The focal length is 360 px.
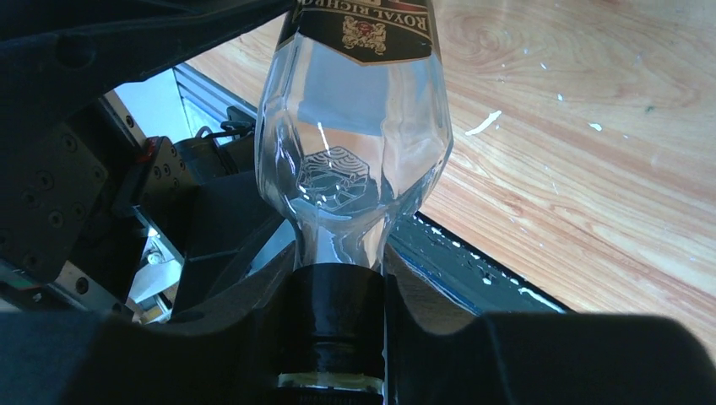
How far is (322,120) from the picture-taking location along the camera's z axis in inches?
4.47

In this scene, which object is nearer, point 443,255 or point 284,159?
point 284,159

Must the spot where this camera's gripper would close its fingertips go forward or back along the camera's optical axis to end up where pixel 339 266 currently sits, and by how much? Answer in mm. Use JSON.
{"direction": "back", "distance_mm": 41}

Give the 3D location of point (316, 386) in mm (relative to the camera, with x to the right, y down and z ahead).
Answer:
(-10, 48, 94)

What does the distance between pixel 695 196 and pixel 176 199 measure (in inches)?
10.71

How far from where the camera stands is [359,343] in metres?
0.100

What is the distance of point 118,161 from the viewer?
0.167 metres

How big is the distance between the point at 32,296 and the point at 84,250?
0.094ft

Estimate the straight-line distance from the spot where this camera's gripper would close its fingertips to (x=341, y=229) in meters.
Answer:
0.038

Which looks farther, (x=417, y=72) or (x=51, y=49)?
(x=417, y=72)

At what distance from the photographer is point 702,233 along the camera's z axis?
7.67 inches

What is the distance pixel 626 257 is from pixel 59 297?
29.4 centimetres

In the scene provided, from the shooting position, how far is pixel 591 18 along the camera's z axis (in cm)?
18.8

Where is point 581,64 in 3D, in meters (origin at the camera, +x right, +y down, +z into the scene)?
(0.127, -0.076, 0.201)

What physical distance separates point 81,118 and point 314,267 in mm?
119

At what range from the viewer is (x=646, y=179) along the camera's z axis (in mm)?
202

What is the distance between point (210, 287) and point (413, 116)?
0.389ft

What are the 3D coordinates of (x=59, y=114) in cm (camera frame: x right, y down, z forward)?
(-7.9, -2.3, 9.6)

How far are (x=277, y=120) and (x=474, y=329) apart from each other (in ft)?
0.307

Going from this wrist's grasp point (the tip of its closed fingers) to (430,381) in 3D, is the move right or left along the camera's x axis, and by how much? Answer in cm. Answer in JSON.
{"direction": "right", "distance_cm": 1.8}

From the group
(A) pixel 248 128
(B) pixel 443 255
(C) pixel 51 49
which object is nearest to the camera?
(C) pixel 51 49

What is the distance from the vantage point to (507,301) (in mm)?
321

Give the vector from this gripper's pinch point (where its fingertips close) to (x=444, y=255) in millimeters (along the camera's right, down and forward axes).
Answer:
(94, 34, 205)

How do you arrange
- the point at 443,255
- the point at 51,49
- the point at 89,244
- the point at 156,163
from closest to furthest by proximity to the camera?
the point at 51,49 < the point at 89,244 < the point at 156,163 < the point at 443,255

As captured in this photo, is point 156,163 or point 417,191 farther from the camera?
point 156,163

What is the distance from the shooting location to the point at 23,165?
0.340 ft

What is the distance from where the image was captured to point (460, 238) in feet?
1.090
